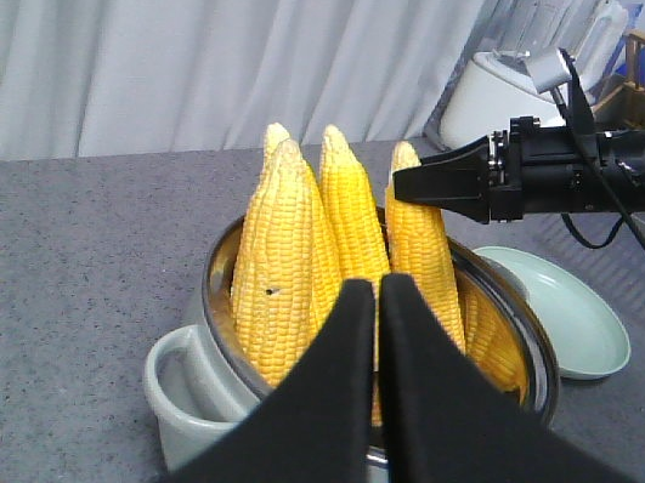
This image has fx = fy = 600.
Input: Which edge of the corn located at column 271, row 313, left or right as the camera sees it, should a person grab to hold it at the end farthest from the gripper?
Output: Left
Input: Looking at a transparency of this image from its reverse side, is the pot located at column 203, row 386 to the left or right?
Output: Right
